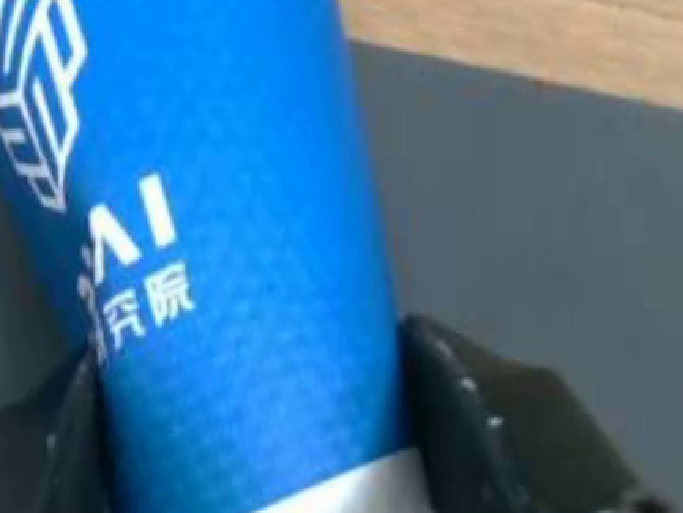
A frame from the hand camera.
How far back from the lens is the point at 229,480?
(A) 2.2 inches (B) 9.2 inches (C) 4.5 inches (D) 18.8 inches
C
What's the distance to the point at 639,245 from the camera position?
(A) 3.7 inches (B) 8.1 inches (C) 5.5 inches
B
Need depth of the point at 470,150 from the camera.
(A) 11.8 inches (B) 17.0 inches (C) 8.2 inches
C
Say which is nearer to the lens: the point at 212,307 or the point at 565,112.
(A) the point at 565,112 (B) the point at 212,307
B
